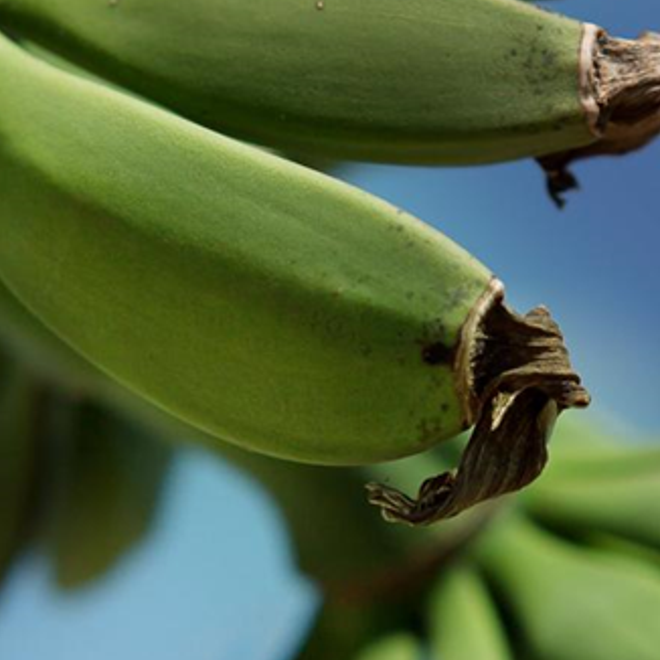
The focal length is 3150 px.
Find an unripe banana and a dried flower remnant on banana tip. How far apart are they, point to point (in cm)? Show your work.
Unripe banana: at (349, 59), depth ~ 48.0 cm
Dried flower remnant on banana tip: at (497, 411), depth ~ 44.6 cm
Difference across the image ~ 5.8 cm
Depth difference = 48.0 - 44.6 = 3.4 cm
Distance = sqrt(difference across the image**2 + depth difference**2) = sqrt(5.8**2 + 3.4**2) = 6.7 cm
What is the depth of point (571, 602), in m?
0.58
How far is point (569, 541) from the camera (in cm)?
60.9
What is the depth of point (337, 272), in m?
0.45
